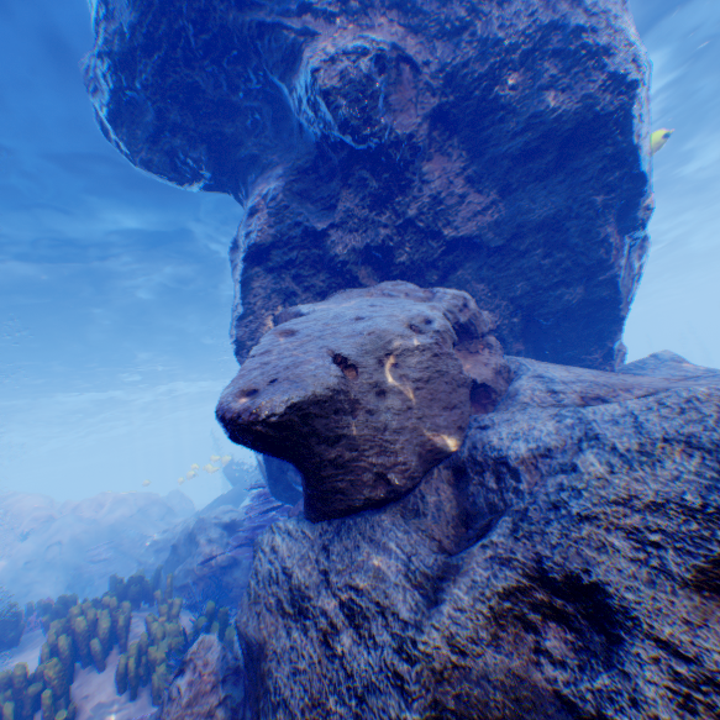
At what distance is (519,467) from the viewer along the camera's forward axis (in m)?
2.72

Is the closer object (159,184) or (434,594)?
(434,594)

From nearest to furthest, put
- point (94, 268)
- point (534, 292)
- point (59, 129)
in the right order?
point (534, 292) < point (59, 129) < point (94, 268)

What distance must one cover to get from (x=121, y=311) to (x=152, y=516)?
10.1m

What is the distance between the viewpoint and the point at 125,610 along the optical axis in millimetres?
6436

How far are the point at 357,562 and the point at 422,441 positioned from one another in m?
1.03

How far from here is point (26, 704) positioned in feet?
16.4

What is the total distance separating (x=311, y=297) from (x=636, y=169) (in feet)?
15.2

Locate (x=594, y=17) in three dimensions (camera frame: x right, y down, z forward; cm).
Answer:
(285, -416, 479)

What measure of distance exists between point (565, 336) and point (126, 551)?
17.3 metres

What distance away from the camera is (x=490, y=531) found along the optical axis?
2433mm

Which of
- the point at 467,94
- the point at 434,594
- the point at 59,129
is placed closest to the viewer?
the point at 434,594

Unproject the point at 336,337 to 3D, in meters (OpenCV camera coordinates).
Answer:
(-0.20, -0.19, 3.34)

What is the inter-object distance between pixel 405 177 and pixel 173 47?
10.9 ft

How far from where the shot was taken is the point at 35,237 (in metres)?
13.0

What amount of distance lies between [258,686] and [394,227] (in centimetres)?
493

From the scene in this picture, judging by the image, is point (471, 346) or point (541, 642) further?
point (471, 346)

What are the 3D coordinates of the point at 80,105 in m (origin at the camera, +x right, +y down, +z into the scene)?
(-6.60, -6.02, 9.14)

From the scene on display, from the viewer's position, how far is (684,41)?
39.7 feet

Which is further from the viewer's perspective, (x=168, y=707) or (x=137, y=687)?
(x=137, y=687)

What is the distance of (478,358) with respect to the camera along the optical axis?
4831 mm

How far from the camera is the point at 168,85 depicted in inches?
201

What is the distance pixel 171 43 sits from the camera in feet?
15.8
